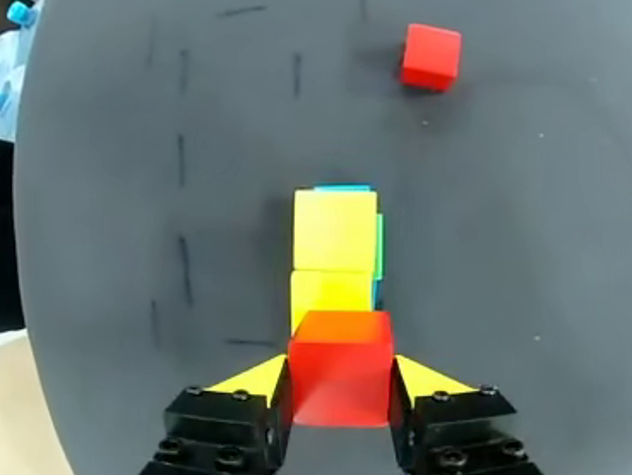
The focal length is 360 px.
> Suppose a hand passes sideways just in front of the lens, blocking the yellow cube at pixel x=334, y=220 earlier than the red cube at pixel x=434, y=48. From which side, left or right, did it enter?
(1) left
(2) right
(1)
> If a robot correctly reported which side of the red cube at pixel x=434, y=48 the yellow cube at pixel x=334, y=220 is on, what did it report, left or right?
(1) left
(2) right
(1)
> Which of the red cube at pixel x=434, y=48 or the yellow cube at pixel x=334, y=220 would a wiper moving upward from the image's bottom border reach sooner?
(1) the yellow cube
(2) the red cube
(1)
